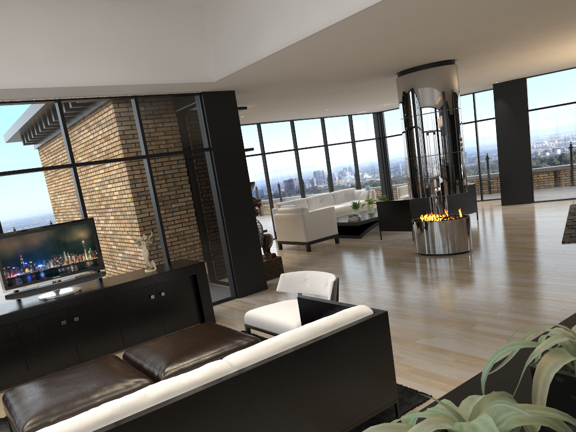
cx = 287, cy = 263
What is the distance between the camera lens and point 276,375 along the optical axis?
2.44m

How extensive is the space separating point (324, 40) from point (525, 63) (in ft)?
18.2

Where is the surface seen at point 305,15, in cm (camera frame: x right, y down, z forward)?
(15, -217, 434)

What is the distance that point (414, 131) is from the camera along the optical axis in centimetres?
721

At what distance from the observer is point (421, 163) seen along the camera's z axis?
23.8 feet

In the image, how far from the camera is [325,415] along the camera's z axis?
2645mm

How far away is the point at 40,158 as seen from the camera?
5.34 metres

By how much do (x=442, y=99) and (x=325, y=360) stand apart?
5485 millimetres

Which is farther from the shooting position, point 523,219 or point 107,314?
point 523,219

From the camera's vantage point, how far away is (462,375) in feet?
11.7

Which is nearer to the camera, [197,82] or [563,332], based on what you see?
[563,332]

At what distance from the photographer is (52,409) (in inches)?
117

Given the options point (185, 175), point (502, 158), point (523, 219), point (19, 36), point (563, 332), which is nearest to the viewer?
point (563, 332)

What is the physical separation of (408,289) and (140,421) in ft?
14.6

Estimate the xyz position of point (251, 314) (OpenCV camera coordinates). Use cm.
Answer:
(-32, 45, 444)

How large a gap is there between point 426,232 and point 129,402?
6.14 meters

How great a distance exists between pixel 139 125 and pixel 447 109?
13.7 feet

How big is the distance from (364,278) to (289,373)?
449 cm

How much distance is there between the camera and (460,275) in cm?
621

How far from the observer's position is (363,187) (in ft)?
44.9

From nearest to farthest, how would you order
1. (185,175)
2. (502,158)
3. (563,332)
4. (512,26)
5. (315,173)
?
(563,332) → (512,26) → (185,175) → (502,158) → (315,173)

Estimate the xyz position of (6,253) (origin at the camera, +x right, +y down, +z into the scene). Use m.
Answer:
(-2.71, -0.09, 4.77)

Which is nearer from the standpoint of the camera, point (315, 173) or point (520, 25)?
point (520, 25)
